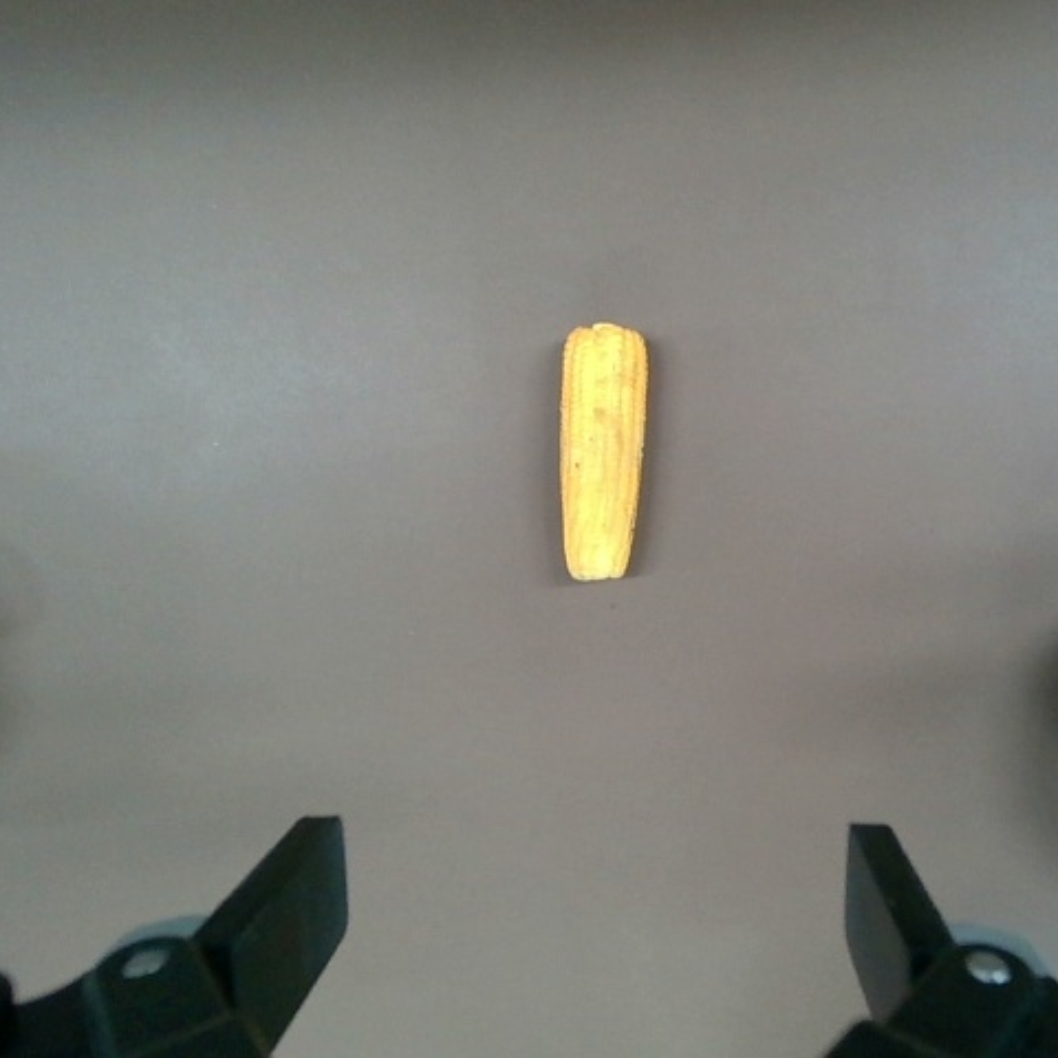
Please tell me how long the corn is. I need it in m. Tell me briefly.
That's around 0.152 metres.
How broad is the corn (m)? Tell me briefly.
Maybe 0.050 metres.
